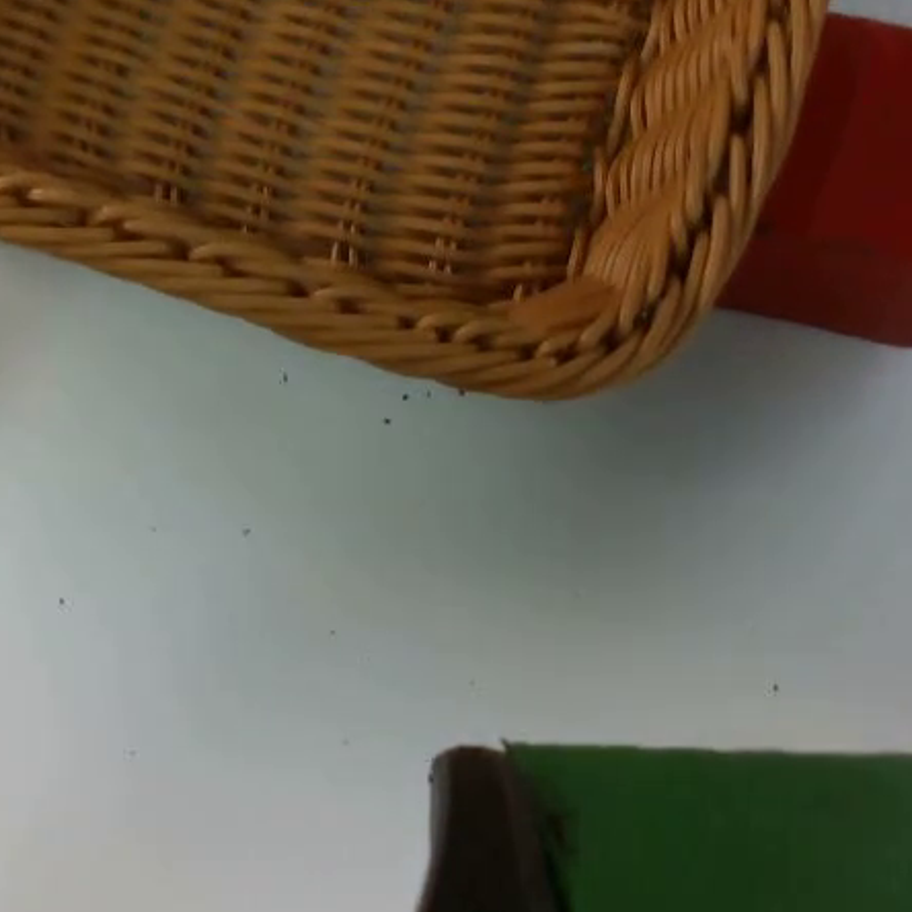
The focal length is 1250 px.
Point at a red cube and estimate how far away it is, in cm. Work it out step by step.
Location: (859, 179)
Opposite edges: (834, 330), (901, 28)
Size in pixels = √((901 − 834)² + (330 − 28)²) = 309 px
Physical size ≈ 6.6 cm
Distance = focal length × physical size / size in pixels = 1250 × 6.6 / 309 = 26.7 cm
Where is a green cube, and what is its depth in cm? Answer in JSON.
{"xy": [736, 847], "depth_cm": 10.3}
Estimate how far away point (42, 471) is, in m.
0.313
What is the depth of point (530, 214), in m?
0.297
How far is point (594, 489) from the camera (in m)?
0.296
